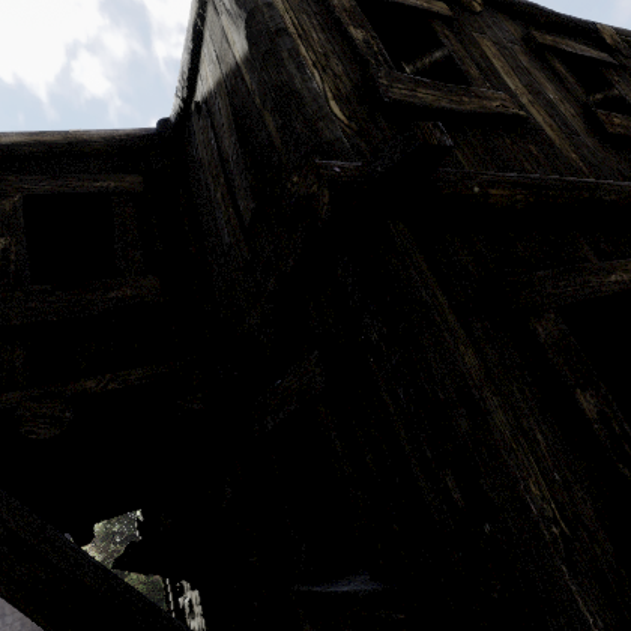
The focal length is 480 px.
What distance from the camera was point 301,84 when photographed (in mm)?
2703

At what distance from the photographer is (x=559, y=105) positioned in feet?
13.3

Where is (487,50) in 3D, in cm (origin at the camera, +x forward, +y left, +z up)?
(415, -151, 226)

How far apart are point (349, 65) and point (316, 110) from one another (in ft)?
2.37

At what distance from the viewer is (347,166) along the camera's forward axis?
216 centimetres

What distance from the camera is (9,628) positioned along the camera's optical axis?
76.5ft

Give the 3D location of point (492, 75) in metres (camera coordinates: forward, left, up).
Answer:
(3.90, -1.46, 1.92)

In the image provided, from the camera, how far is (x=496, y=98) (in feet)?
11.4

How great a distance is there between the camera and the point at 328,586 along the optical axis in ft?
8.79

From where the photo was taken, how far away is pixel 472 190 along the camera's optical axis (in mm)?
2494

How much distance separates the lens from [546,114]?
384 cm

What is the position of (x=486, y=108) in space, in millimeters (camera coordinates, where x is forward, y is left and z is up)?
(3300, -1194, 1404)

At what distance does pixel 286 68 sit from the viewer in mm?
2780
